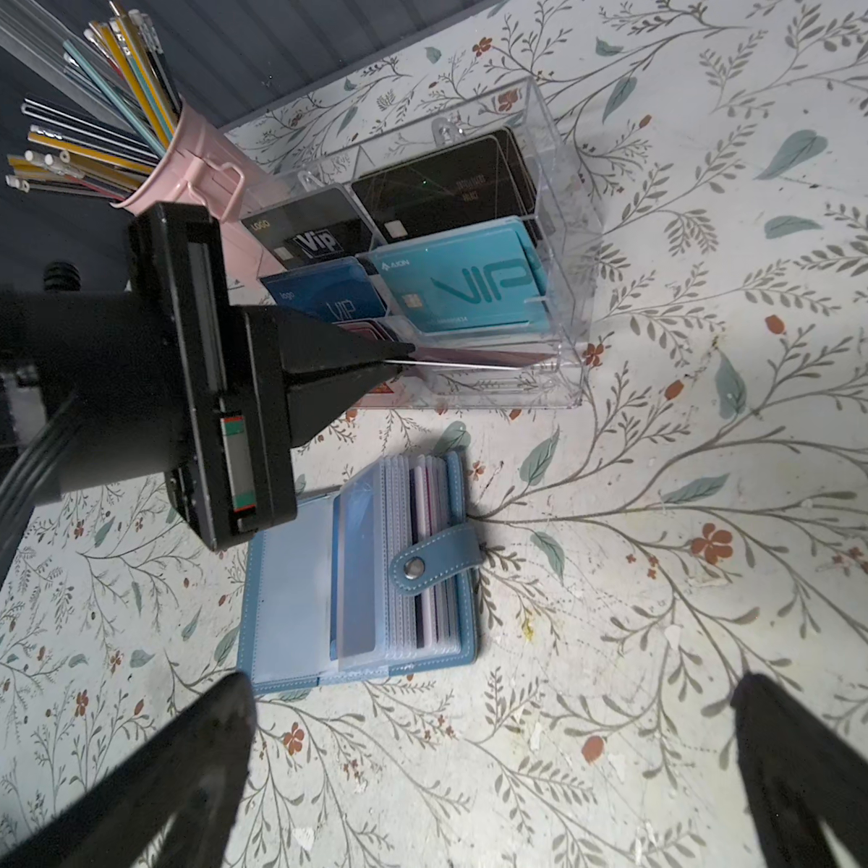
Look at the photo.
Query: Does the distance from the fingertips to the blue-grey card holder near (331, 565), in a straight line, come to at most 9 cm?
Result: Nope
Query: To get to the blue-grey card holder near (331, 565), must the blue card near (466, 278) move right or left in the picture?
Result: Left
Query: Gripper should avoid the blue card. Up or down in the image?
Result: Down
